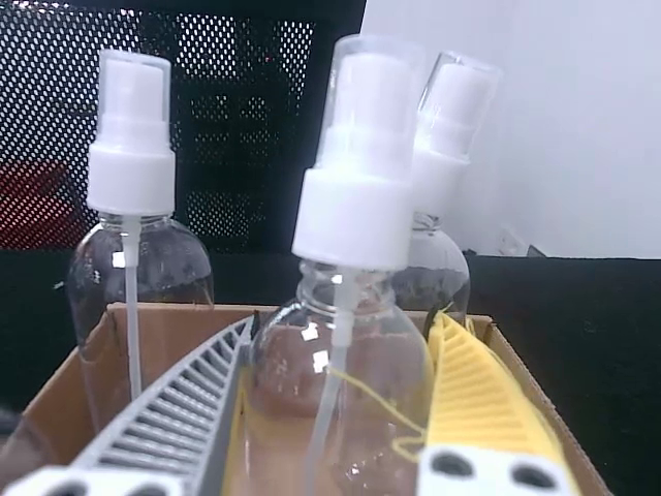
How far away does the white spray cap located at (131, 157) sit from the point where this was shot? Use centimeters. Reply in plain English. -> Seen from the camera, the white spray cap located at (131, 157) lies at a depth of 12.1 centimeters.
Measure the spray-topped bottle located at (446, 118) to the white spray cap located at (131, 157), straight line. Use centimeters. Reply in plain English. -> The straight-line distance between the spray-topped bottle located at (446, 118) and the white spray cap located at (131, 157) is 8.0 centimeters.
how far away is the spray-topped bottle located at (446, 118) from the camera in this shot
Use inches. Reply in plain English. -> The spray-topped bottle located at (446, 118) lies at roughly 4.6 inches from the camera.
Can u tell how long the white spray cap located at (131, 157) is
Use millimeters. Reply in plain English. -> Along its longest axis, the white spray cap located at (131, 157) measures 40 millimeters.
